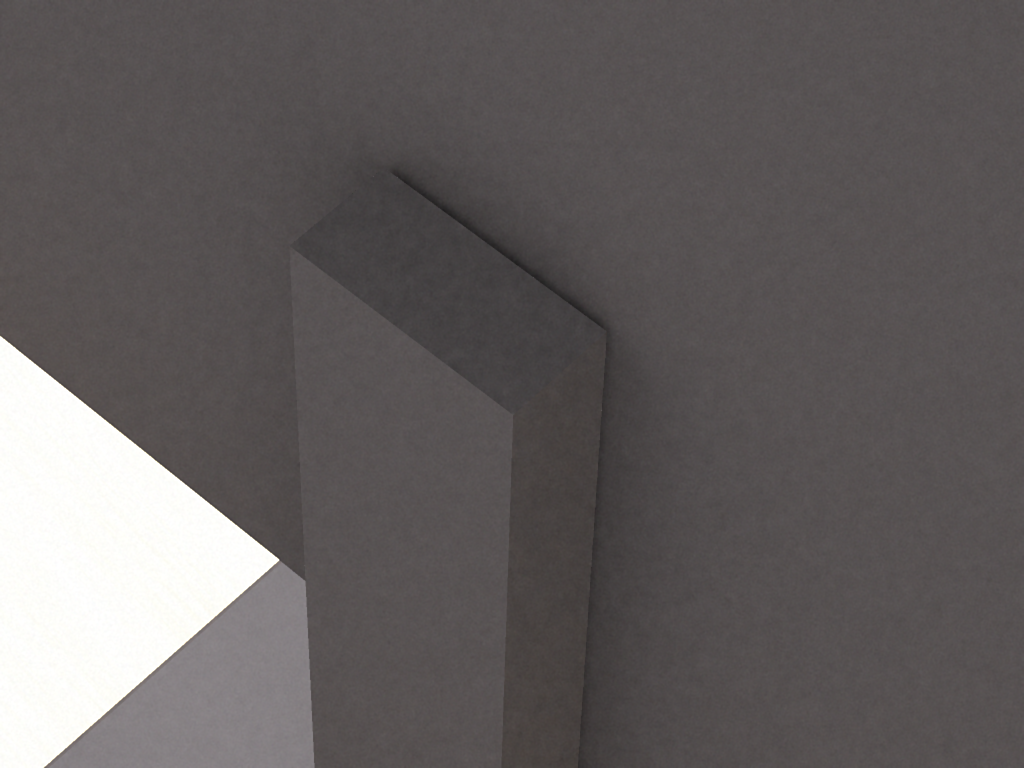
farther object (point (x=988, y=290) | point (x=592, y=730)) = point (x=592, y=730)
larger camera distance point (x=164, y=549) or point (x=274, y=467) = point (x=164, y=549)
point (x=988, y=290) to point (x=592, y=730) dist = 23.0 cm
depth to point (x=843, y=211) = 59.7 cm
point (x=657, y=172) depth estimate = 63.0 cm
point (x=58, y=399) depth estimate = 100.4 cm
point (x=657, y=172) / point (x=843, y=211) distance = 4.4 cm
